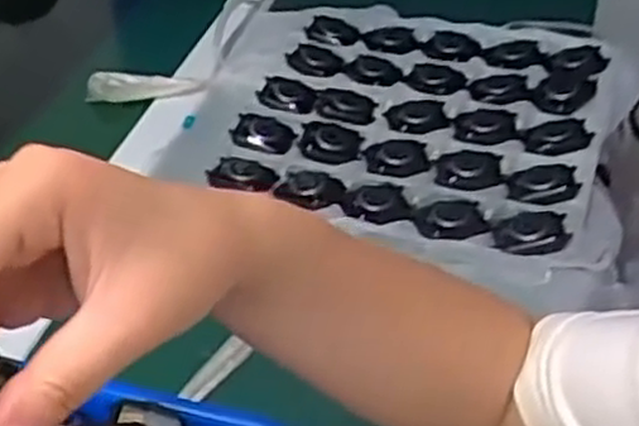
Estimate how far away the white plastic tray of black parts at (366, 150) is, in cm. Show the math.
Edge pixels: (183, 124), (593, 189)
True size ≈ 29.2 cm
Size in the image = √((593 - 183)² + (189 - 124)²) = 415 px
Focal length ≈ 920 px
Depth = focal length × true size / size in the image = 920 × 29.2 / 415 = 64.7 cm
